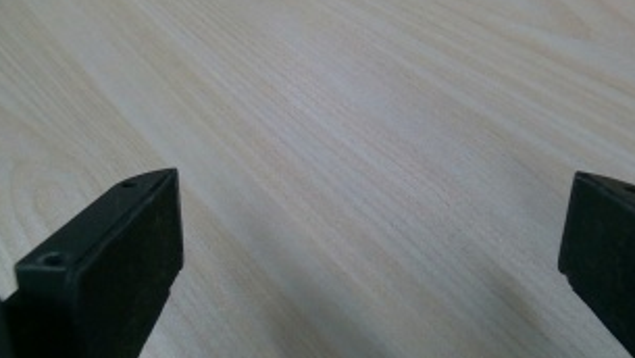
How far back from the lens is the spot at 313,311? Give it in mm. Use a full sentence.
Relative to the camera, the spot at 313,311 sits at a depth of 121 millimetres.
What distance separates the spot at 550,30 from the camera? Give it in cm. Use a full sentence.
The range from the camera to the spot at 550,30 is 15.3 centimetres.
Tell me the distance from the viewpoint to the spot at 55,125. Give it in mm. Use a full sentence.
The range from the camera to the spot at 55,125 is 161 millimetres.
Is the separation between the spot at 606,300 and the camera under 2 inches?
no
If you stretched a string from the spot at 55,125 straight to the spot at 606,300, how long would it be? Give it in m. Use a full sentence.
The spot at 55,125 and the spot at 606,300 sit about 0.171 metres from each other.
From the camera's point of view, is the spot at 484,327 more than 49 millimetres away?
yes
